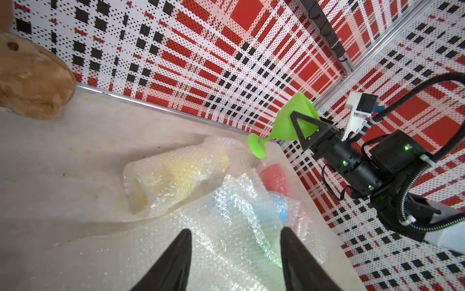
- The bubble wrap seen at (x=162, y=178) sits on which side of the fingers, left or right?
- left
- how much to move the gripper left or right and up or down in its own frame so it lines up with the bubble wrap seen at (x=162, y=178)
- left 0.121 meters, down 0.083 meters
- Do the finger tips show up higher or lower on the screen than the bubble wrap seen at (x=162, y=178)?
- lower
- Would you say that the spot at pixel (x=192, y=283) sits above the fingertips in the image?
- no
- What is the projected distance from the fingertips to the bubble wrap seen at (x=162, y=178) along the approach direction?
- 0.156 meters
